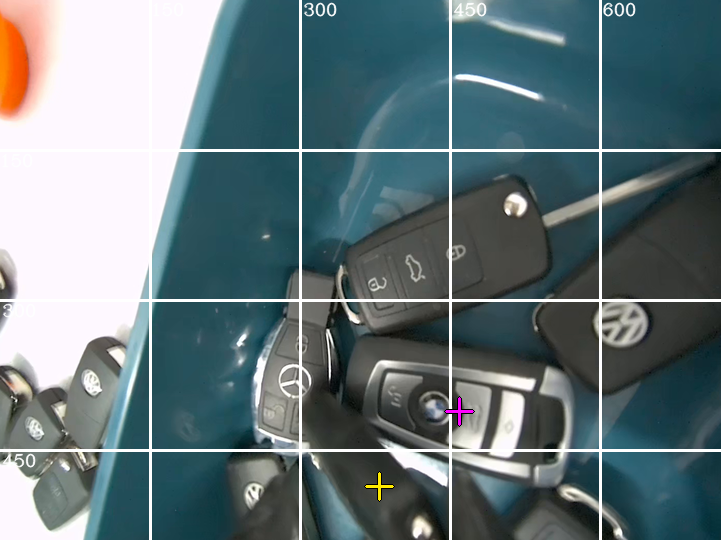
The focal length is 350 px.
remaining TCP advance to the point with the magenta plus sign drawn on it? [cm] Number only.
2.3
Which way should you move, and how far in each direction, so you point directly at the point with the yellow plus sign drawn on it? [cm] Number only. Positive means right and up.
(0.2, 1.3)
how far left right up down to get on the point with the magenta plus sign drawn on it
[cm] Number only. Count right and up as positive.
(2.9, 0.6)
